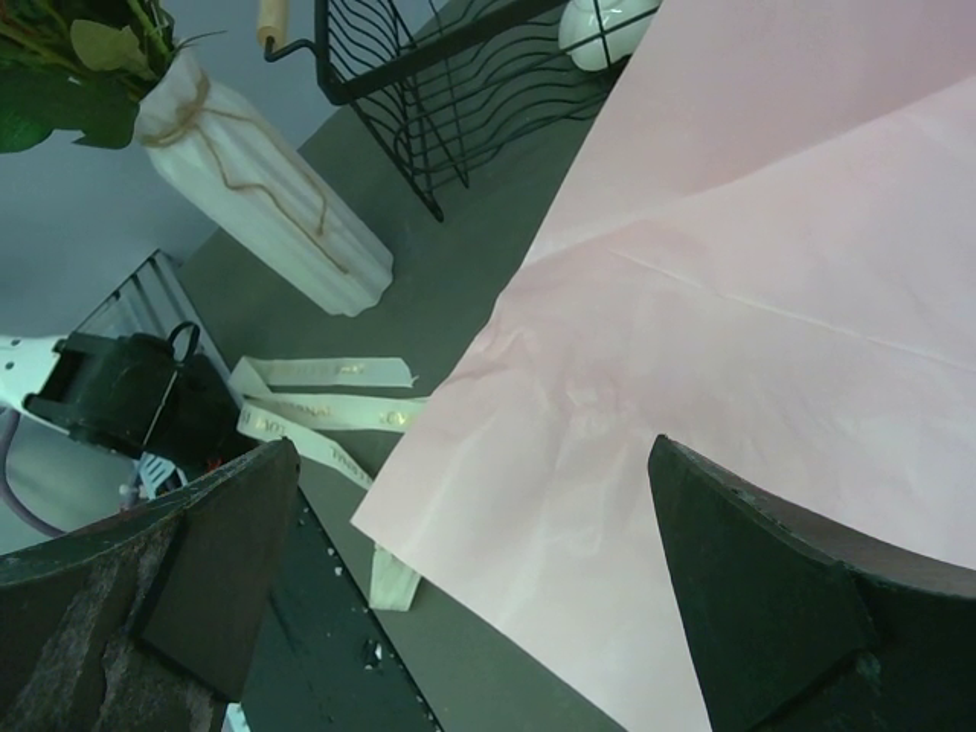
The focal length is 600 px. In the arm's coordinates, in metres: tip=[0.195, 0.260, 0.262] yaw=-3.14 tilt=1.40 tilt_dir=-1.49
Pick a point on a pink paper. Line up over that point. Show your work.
Pink paper: at (743, 282)
Spot straight below the gripper: (642, 596)
Offset right in the image ~ 0.094 m
Offset up in the image ~ 0.195 m
Image right, in the arm's axes = (cos(yaw), sin(yaw)) = (cos(-3.14), sin(-3.14)) = (-1.000, -0.002)
Image up, in the arm's axes = (-sin(yaw), cos(yaw)) = (0.002, -1.000)
Move = offset right * image right + offset up * image up = 0.094 * (-1.000, -0.002) + 0.195 * (0.002, -1.000) = (-0.094, -0.195) m
Goal = tip + move = (0.195, 0.260) + (-0.094, -0.195) = (0.101, 0.065) m
Distance to move = sqrt((-0.094)**2 + (-0.195)**2) = 0.216 m
Lined up to begin with (within 0.02 m)? 0.216 >= 0.02, so no
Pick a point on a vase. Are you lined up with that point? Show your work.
Vase: at (208, 141)
Spot straight below the gripper: (642, 596)
Offset right in the image ~ -0.208 m
Offset up in the image ~ 0.257 m
Image right, in the arm's axes = (cos(yaw), sin(yaw)) = (cos(-3.14), sin(-3.14)) = (-1.000, -0.002)
Image up, in the arm's axes = (-sin(yaw), cos(yaw)) = (0.002, -1.000)
Move = offset right * image right + offset up * image up = -0.208 * (-1.000, -0.002) + 0.257 * (0.002, -1.000) = (0.209, -0.257) m
Goal = tip + move = (0.195, 0.260) + (0.209, -0.257) = (0.404, 0.003) m
Distance to move = sqrt(0.209**2 + (-0.257)**2) = 0.331 m
Lined up (within 0.02 m)? 0.331 >= 0.02, so no
